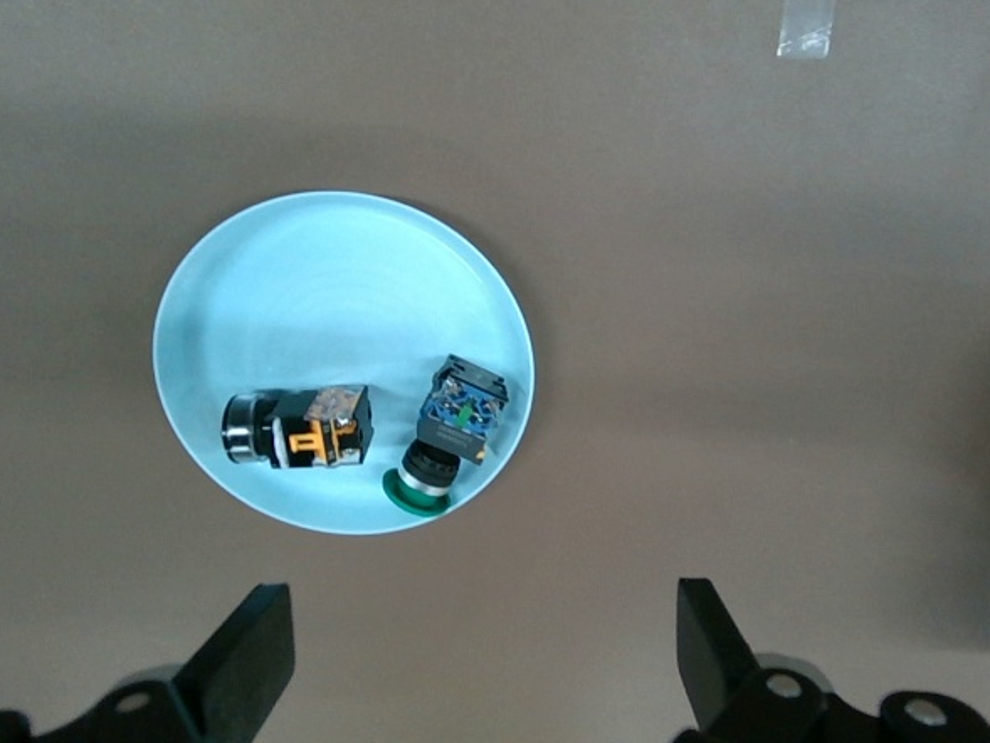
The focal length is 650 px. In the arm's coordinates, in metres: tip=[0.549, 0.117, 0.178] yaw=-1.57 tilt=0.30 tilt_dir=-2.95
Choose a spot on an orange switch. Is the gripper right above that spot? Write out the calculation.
Orange switch: at (306, 429)
Where the gripper would land: (488, 334)
Error right in the image ≈ -0.088 m
Error up in the image ≈ -0.033 m
Image right, in the arm's axes = (cos(yaw), sin(yaw)) = (cos(-1.57), sin(-1.57)) = (0.001, -1.000)
Image up, in the arm's axes = (-sin(yaw), cos(yaw)) = (1.000, 0.001)
Move = error right × image right + error up × image up = -0.088 × (0.001, -1.000) + (-0.033) × (1.000, 0.001) = (-0.033, 0.088) m
New position = tip + move = (0.549, 0.117) + (-0.033, 0.088) = (0.516, 0.205) m
Length of the move = √((-0.033)² + 0.088²) = 0.094 m
Lined up (within 0.02 m)? 0.094 ≥ 0.02, so no
